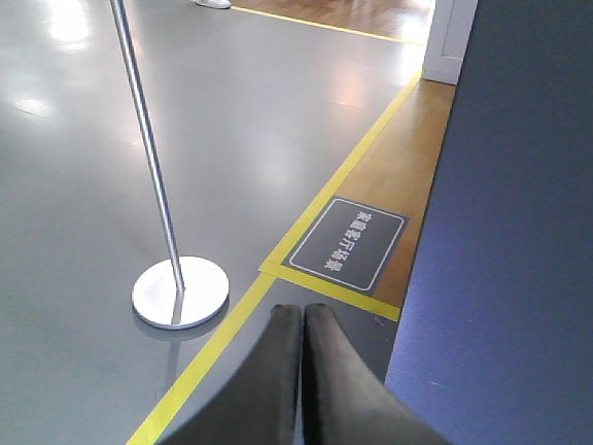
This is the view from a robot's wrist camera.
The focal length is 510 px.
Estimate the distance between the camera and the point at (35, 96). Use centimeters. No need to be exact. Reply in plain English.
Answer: Estimated at 265 centimeters.
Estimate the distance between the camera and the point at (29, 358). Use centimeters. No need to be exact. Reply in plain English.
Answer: Estimated at 137 centimeters.
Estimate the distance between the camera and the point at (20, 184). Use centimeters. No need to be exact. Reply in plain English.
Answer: Estimated at 202 centimeters.
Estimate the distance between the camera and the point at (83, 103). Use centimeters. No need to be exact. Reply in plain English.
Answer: Estimated at 260 centimeters.
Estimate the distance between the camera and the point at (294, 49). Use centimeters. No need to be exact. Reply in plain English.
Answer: Estimated at 332 centimeters.
